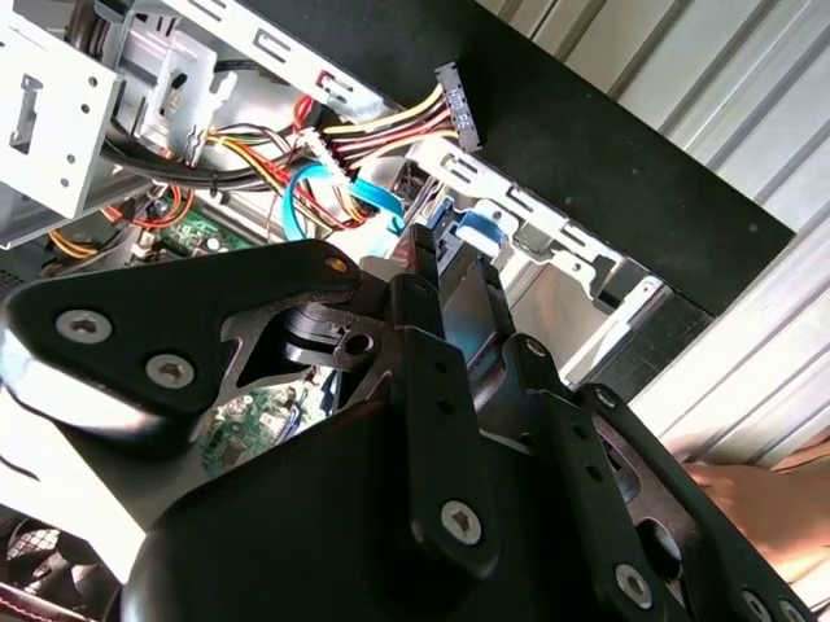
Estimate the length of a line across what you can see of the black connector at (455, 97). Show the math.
True size ≈ 2.4 cm
Endpoints: (444, 64), (474, 150)
Apparent size = √((474 − 444)² + (150 − 64)²) = 91 px
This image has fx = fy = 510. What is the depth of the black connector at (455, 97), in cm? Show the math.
Distance from the camera = focal length × true size / apparent size = 510 × 2.4 / 91 = 13.5 cm
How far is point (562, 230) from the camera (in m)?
0.17
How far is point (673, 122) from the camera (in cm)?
31.1
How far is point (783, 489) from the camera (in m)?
0.39
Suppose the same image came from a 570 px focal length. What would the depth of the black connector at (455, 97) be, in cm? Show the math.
Distance from the camera = focal length × true size / apparent size = 570 × 2.4 / 91 = 15.0 cm
